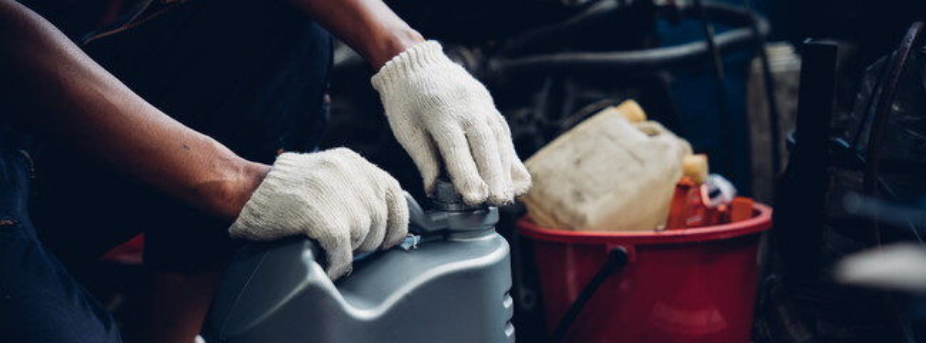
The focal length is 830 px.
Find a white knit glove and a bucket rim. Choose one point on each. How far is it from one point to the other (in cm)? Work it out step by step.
White knit glove: pixel (327, 206), depth ≈ 64.2 cm
Bucket rim: pixel (652, 237), depth ≈ 99.5 cm
Offset across the image ≈ 33.7 cm
Depth offset = 99.5 - 64.2 = 35.3 cm
Total distance = √(offset across the image² + depth offset²) = √(33.7² + 35.3²) = 48.8 cm
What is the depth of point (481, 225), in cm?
74.0
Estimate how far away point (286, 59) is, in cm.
93.2
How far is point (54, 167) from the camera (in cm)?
83.4
